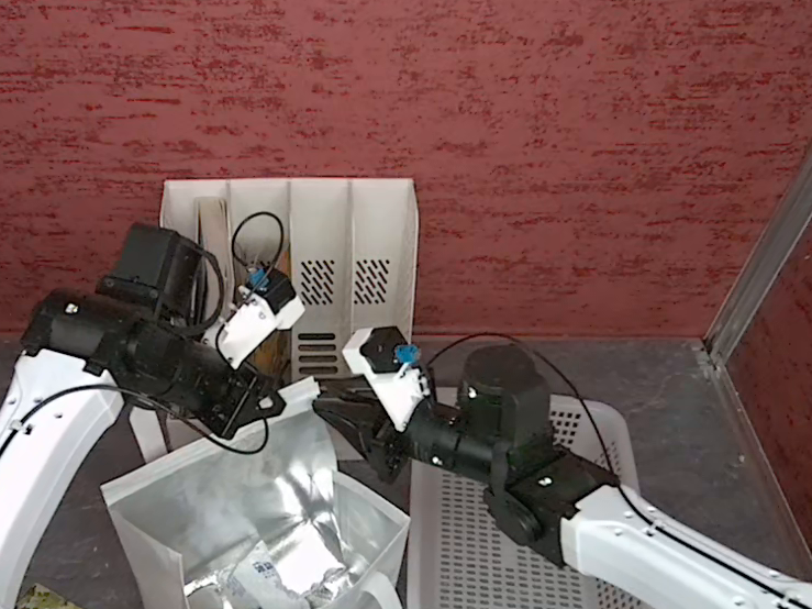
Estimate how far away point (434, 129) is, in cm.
98.9
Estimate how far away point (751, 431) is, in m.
1.196
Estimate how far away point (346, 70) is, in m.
0.932
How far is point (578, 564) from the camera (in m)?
0.608
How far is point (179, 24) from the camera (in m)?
0.891
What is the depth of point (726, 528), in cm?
104.1
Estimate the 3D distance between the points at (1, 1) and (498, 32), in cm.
55.3
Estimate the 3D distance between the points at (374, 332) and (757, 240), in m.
0.759
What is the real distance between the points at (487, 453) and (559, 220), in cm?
56.2
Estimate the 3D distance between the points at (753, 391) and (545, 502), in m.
0.775
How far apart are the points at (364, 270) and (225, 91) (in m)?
0.326
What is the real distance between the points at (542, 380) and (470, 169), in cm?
51.5
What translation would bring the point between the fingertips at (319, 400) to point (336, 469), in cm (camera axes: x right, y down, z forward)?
1.7, 6.7, -1.7
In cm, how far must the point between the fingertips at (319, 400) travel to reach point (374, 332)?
12.9
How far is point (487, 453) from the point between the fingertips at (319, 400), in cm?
18.4
